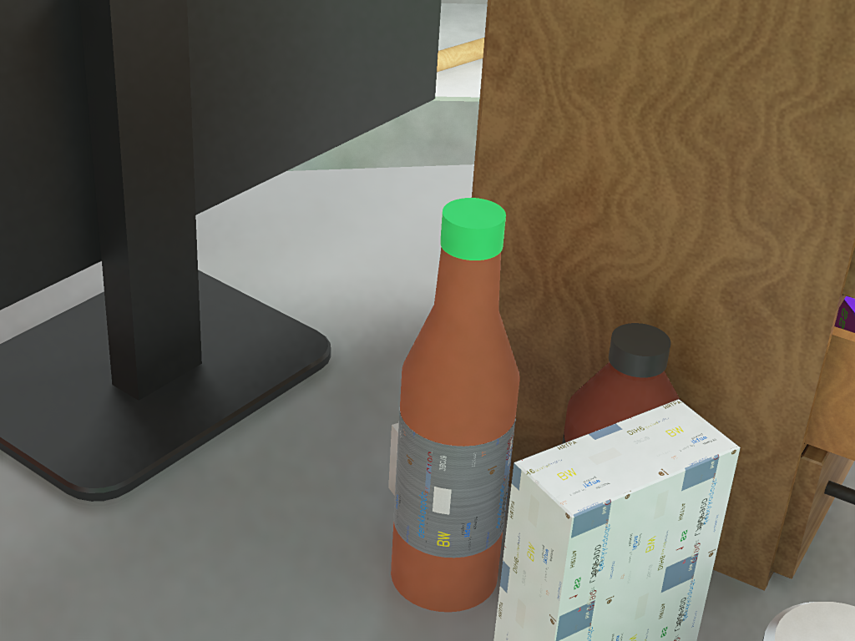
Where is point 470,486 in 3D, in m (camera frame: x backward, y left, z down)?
(-0.718, -0.022, 0.084)

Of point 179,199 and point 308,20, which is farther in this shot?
point 308,20

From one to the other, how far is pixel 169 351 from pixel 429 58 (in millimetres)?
312

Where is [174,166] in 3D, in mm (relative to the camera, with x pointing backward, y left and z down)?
(-836, 150, -91)

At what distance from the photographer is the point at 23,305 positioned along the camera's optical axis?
3.259ft

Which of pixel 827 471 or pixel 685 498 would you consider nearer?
pixel 685 498

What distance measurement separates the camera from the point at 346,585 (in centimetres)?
77.9

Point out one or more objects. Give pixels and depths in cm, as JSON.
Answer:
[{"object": "bottle", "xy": [457, 423], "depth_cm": 69.5}]

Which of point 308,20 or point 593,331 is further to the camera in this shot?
point 308,20

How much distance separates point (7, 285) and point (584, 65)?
350mm

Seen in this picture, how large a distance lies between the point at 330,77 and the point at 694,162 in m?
0.35

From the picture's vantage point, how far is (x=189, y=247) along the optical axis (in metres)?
0.87

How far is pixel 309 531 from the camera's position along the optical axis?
0.81 metres

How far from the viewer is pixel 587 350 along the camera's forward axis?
779 mm

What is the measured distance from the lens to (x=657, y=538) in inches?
23.80

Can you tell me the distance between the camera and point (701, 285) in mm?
722

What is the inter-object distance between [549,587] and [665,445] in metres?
0.08

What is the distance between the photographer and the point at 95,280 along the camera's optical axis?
1.02 m
